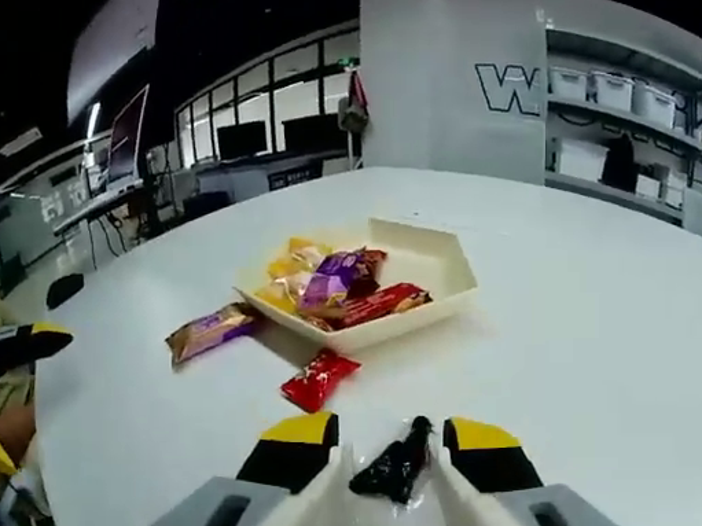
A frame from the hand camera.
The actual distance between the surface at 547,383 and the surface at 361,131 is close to 2.73 m.
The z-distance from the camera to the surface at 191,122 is 4.67 m.
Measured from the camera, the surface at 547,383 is 0.14 m away.
